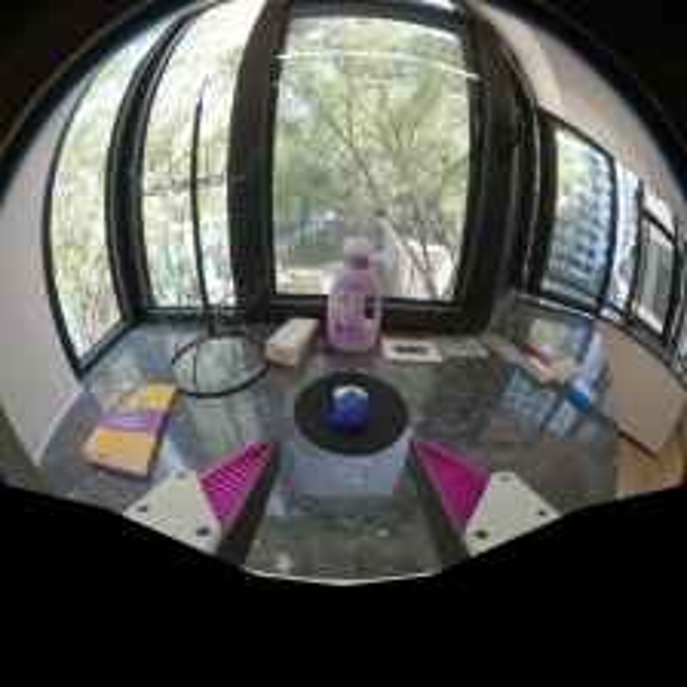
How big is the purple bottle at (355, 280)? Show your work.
Actual size ≈ 26.5 cm
Opposite edges: (355, 240), (355, 351)
Size in the image = 351 − 240 = 111 px
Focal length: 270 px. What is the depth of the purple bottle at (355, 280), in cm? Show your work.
Depth = focal length × actual size ÷ size in the image = 270 × 26.5 ÷ 111 = 64.5 cm
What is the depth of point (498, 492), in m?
0.080
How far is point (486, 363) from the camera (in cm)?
65.1
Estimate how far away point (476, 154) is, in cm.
51.4
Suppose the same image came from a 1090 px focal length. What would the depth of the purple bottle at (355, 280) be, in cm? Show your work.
Depth = focal length × actual size ÷ size in the image = 1090 × 26.5 ÷ 111 = 260.2 cm
